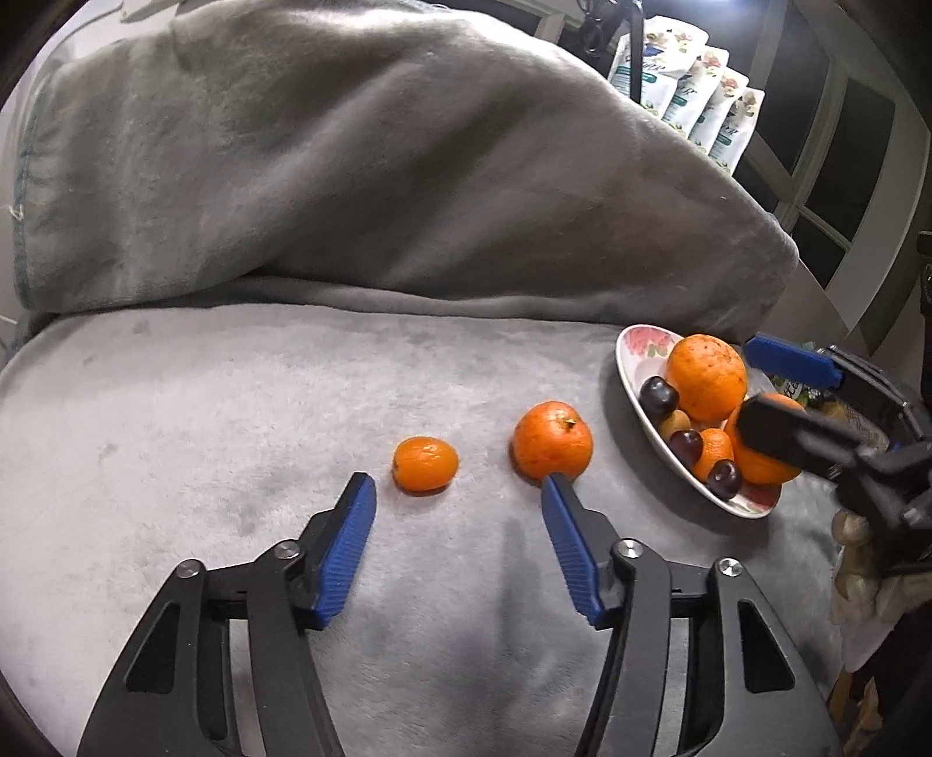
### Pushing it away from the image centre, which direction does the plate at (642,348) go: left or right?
Right

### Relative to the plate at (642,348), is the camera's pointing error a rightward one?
No

